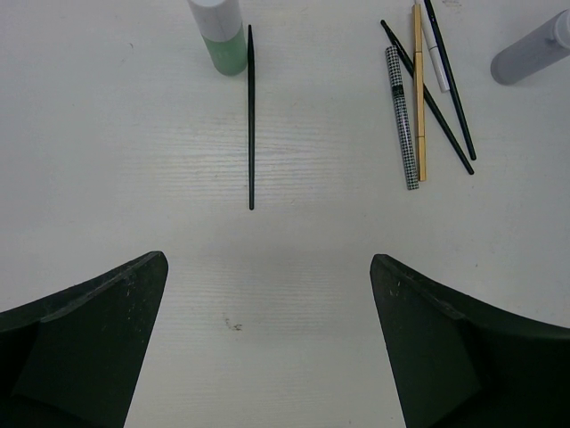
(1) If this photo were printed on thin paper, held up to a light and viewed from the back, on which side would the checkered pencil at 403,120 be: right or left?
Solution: left
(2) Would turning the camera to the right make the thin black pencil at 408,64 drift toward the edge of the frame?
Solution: no
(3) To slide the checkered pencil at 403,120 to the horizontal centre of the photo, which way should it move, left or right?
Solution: left
